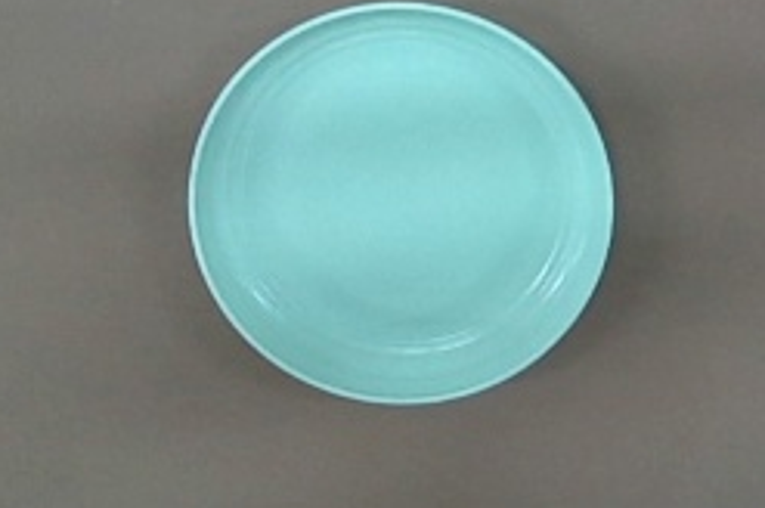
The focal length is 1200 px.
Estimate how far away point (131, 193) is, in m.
0.580
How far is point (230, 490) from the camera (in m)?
0.621
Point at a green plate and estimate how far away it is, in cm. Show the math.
Location: (401, 168)
Opposite edges: (190, 202), (611, 202)
Apparent span = 611 - 190 = 421 px
True span ≈ 19.6 cm
Depth = focal length · true span / apparent span = 1200 · 19.6 / 421 = 55.9 cm
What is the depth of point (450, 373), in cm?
58.5
